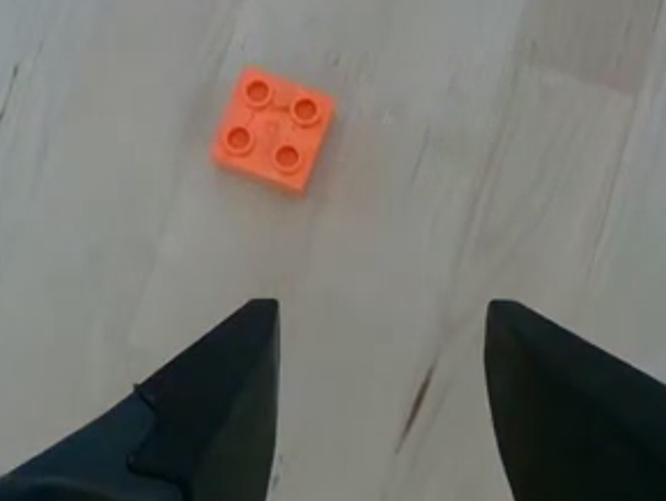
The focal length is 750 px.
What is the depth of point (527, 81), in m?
0.258
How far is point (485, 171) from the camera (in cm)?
25.4
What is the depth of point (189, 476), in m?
0.061
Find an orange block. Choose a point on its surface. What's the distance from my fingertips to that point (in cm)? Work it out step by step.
Where the fingertips would meet: at (376, 344), depth: about 11.0 cm
Orange block: at (272, 132), depth: about 23.4 cm
Forward = object depth - fingertip depth = 23.4 - 11.0 = 12.4 cm
Right of the fingertips: about -2.1 cm
Down from the fingertips: about -4.5 cm
Total distance = sqrt(forward^2 + right^2 + down^2) = sqrt(12.4^2 + (-2.1)^2 + (-4.5)^2) = 13.4 cm
